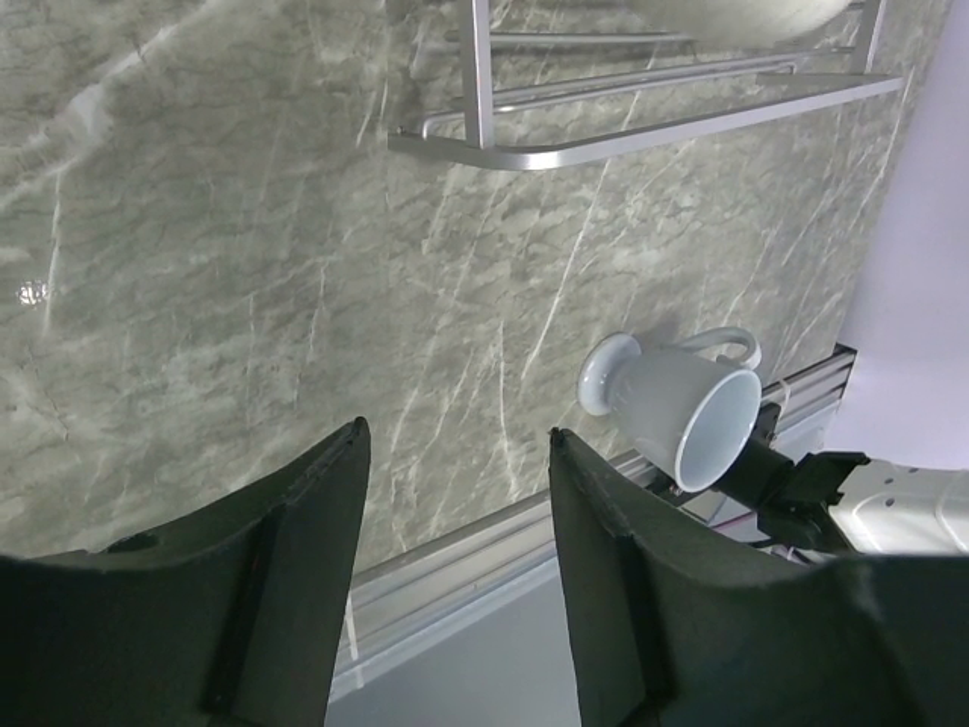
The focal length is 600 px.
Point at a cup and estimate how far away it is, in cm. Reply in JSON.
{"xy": [688, 408], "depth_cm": 34.9}
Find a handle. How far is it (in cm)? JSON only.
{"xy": [715, 336], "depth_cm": 40.4}
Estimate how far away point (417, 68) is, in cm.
26.3
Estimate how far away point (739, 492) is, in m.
0.560
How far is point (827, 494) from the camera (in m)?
0.484
